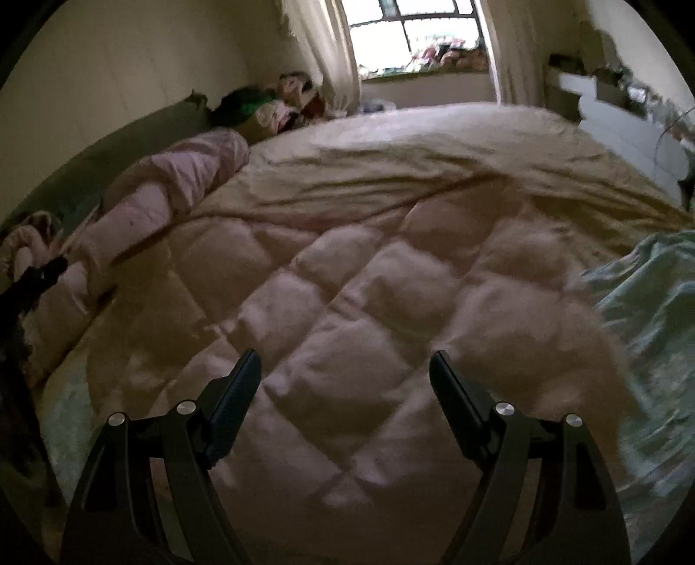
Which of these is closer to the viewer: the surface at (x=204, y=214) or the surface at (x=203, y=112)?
The surface at (x=204, y=214) is in front.
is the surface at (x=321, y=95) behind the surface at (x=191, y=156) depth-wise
yep
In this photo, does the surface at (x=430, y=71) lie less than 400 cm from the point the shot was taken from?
yep
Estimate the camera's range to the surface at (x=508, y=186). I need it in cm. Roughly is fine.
I'd estimate 38 cm.
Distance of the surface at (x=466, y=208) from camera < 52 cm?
yep
